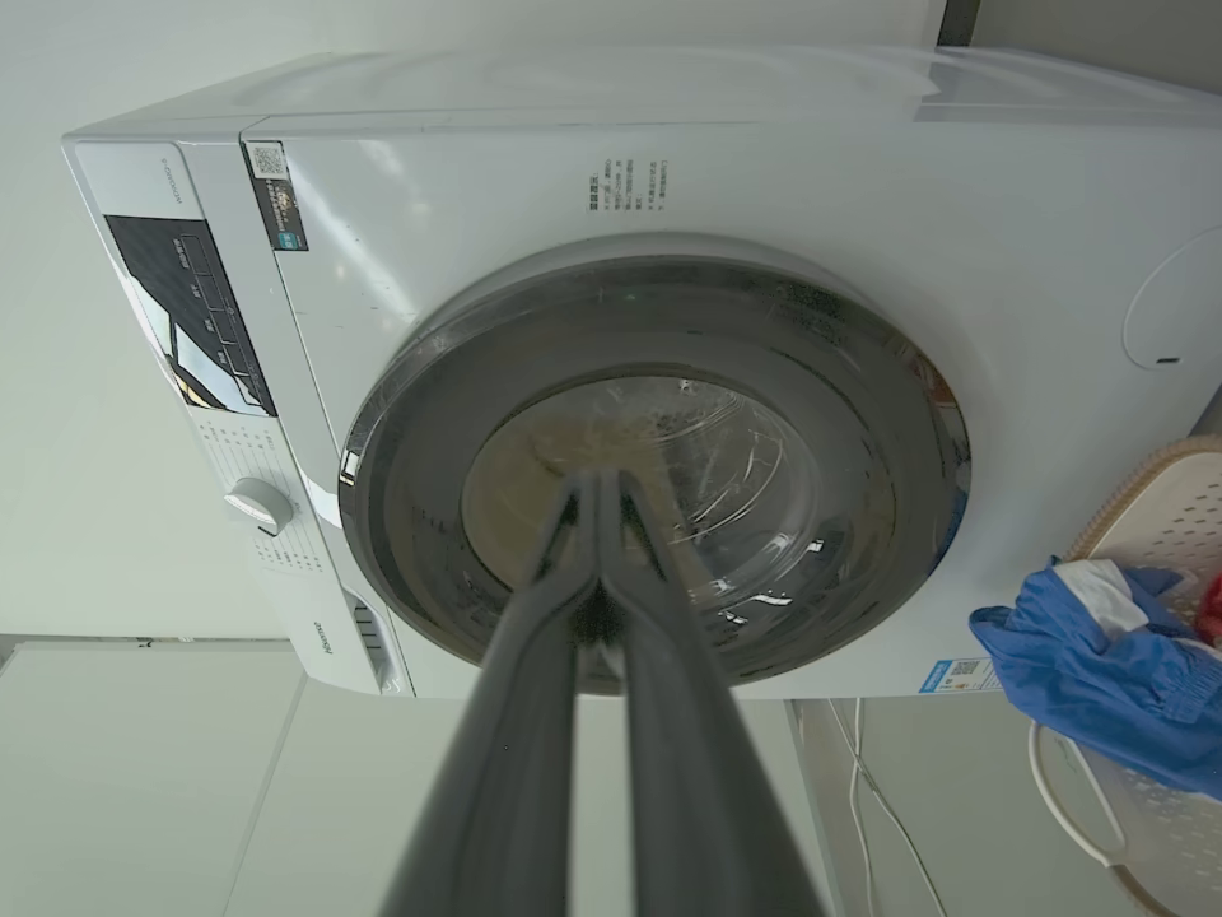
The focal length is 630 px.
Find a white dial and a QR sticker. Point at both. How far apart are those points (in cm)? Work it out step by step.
White dial: pixel (261, 504), depth: about 54.2 cm
QR sticker: pixel (278, 196), depth: about 39.0 cm
Offset in the image plane: about 22.5 cm
Depth offset = 54.2 - 39.0 = 15.2 cm
Total distance = sqrt(offset in the image plane^2 + depth offset^2) = sqrt(22.5^2 + 15.2^2) = 27.2 cm
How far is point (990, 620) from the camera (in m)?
0.563
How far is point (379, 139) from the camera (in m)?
0.366
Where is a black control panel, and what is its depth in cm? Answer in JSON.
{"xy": [189, 312], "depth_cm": 45.1}
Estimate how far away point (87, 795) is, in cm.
131.5
